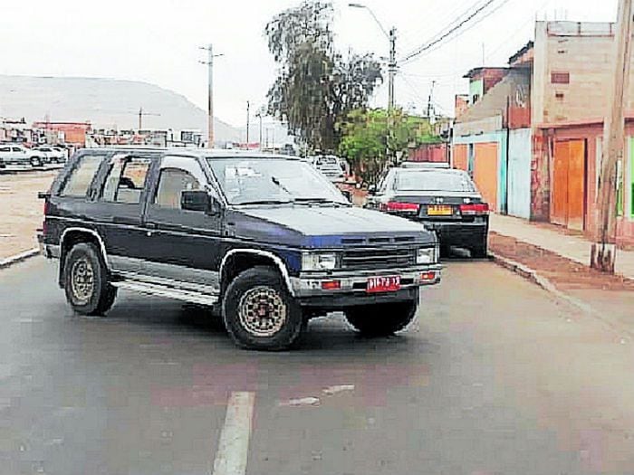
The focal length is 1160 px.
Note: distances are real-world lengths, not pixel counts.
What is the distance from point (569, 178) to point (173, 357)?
18771mm

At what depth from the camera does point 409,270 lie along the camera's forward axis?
10.3 metres

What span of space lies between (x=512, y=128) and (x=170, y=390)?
25.2m

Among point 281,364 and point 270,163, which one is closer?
point 281,364

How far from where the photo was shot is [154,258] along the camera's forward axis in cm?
1121

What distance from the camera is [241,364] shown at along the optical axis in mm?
9367

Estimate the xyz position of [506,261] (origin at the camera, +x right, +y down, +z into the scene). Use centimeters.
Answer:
(303, 39, 1852)

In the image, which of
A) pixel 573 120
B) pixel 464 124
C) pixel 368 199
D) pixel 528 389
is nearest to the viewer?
pixel 528 389

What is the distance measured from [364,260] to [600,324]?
133 inches

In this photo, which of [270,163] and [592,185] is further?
[592,185]

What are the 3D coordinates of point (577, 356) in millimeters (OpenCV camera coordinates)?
(2267, 1033, 10102)

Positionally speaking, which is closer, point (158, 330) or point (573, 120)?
point (158, 330)

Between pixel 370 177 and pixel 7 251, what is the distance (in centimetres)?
2788

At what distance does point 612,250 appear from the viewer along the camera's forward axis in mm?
16344

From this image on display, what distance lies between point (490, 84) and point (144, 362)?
4810 cm

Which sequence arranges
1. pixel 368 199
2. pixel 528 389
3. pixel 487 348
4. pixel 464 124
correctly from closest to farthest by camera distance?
pixel 528 389
pixel 487 348
pixel 368 199
pixel 464 124

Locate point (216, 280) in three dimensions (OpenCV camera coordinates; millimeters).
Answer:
(-918, 395, 10547)

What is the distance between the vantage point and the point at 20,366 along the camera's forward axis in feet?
30.1

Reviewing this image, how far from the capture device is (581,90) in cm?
3106

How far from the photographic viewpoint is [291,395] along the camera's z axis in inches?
321

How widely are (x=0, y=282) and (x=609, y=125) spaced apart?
8.52 m

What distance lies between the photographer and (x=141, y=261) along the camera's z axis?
11375 mm

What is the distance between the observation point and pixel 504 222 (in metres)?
29.1
